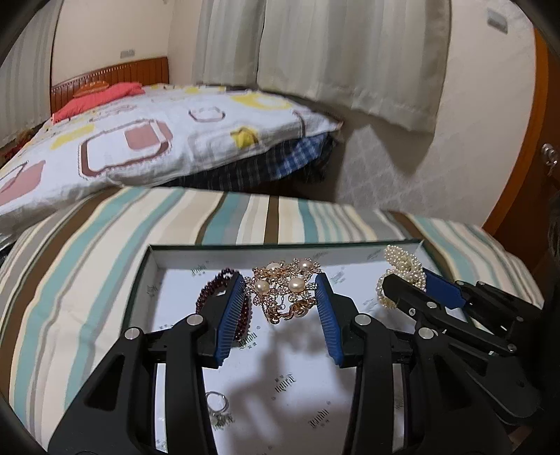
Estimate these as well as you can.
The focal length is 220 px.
(1) What depth would a depth sensor at the camera report for the spot at [357, 168]?
A: 86 cm
B: 40 cm
C: 18 cm
Solution: A
(2) From this vantage point, how far off is the spot at [239, 291]?
A: 5 cm
B: 2 cm
C: 11 cm
Solution: C
(3) Figure out whether the spot at [159, 87] or the spot at [410, 340] is nearer the camera.
A: the spot at [410, 340]
B: the spot at [159, 87]
Solution: A
(4) Now determine: the spot at [334, 161] or the spot at [217, 281], which is farther from the camera?
A: the spot at [217, 281]
B: the spot at [334, 161]
Solution: B
(5) For this image, determine the depth of the spot at [398, 91].
A: 52 cm
B: 36 cm
Solution: A
(6) The spot at [239, 291] from the spot at [357, 168], distance?
A: 51 cm
B: 88 cm
Solution: B
